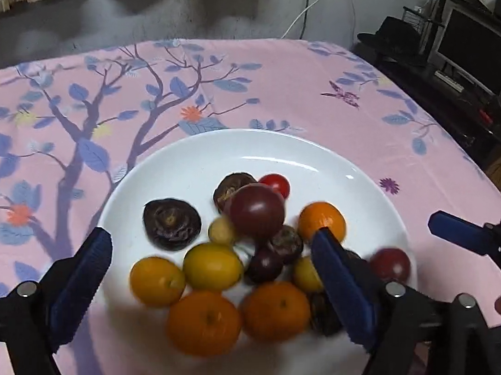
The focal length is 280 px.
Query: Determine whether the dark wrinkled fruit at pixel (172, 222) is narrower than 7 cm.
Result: Yes.
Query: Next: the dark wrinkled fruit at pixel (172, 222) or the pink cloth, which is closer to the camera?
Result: dark wrinkled fruit
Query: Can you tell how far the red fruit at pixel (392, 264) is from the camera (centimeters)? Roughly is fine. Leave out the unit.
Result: 17
